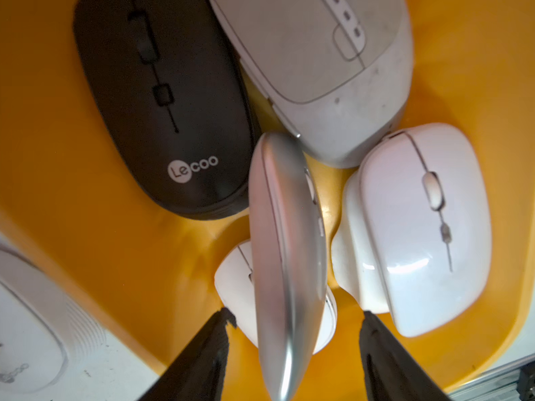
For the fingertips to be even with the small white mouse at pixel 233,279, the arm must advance four centimetres.
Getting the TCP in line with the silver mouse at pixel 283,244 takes zero centimetres to the left and four centimetres up.
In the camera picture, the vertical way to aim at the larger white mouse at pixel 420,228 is up.
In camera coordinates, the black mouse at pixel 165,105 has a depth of nine centimetres.
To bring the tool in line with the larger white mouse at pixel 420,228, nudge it right.
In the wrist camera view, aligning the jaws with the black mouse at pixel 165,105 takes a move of five centimetres to the left and eight centimetres up.
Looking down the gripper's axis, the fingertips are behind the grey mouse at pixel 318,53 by three centimetres.
